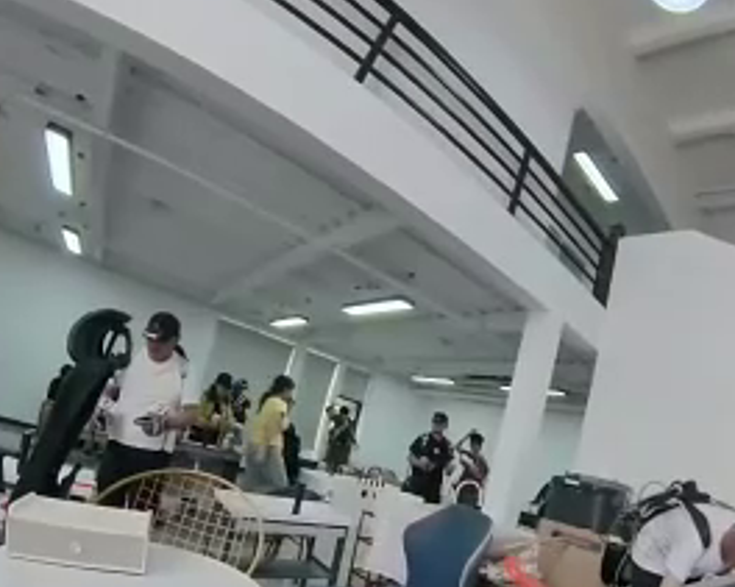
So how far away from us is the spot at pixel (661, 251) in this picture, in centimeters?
360.0 cm.
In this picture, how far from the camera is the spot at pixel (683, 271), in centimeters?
332.2 cm.
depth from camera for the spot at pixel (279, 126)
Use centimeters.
228.7 cm.
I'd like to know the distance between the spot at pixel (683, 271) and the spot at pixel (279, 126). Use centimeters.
355.1 cm.
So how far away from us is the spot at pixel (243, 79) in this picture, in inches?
82.6 in.
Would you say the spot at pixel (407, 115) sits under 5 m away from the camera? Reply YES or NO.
YES.
